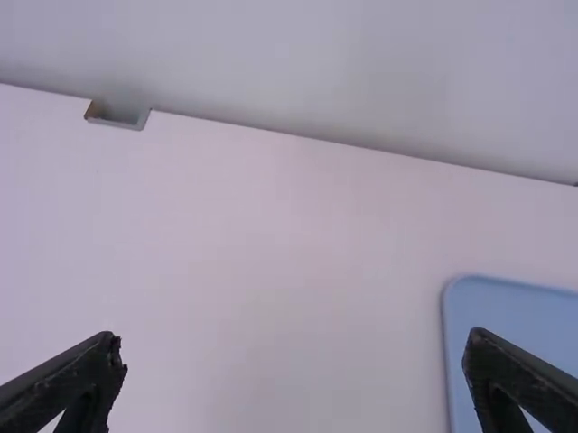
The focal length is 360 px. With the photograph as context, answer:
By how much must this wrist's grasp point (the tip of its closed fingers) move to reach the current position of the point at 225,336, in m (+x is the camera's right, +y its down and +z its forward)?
(-0.056, 0.063, 0.206)

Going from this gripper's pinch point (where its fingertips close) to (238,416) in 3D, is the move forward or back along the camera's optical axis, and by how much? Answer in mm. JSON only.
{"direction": "forward", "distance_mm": 181}

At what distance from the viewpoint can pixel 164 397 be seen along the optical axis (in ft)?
0.90

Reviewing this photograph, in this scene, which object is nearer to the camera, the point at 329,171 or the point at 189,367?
the point at 189,367

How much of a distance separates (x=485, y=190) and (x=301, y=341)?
0.28 metres

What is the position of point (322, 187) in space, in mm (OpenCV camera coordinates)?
(35, -36, 381)

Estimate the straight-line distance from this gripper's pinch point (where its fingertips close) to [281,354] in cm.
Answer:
22.0

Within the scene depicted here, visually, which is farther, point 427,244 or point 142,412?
point 427,244

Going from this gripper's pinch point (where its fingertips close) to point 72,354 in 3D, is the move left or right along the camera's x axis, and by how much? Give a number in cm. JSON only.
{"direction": "left", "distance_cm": 4.9}

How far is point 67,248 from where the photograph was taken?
0.32 metres

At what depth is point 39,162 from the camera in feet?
1.15

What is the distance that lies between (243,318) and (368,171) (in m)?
0.21

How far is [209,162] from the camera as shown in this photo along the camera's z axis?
1.234 ft

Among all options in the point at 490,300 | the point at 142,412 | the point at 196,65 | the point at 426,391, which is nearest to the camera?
the point at 142,412

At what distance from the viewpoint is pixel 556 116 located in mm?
366

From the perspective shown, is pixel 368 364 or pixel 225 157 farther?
pixel 225 157

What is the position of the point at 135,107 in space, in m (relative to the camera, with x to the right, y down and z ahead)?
(-0.188, -0.137, 0.427)

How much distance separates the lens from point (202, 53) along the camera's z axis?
1.162ft

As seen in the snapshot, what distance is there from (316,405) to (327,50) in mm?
316

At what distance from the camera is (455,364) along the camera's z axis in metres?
0.31

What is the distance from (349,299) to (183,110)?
291mm

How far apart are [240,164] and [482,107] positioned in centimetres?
26.2

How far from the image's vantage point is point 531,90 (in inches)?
13.56

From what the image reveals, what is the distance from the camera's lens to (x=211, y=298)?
31.3 cm

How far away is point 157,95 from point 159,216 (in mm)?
159

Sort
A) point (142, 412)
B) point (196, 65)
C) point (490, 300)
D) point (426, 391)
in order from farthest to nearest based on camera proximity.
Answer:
point (196, 65), point (490, 300), point (426, 391), point (142, 412)

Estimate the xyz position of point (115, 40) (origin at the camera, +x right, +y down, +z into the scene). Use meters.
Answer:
(-0.175, -0.181, 0.351)
